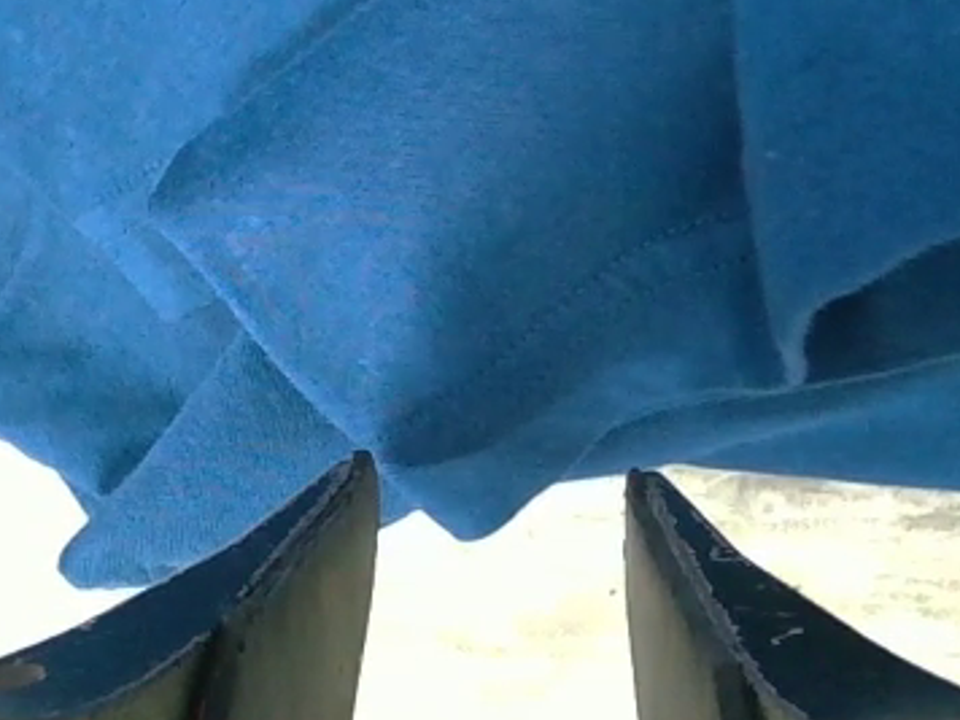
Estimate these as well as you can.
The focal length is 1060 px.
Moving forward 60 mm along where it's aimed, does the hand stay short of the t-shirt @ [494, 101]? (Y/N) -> N
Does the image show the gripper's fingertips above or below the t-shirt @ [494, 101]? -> below
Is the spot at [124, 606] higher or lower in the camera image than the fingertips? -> lower
